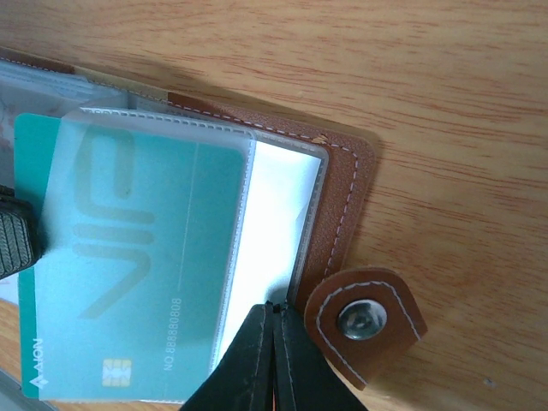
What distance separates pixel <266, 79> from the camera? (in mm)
86mm

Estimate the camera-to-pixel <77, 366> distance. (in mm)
98mm

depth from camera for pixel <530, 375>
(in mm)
76mm

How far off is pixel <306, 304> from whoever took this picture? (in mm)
91mm

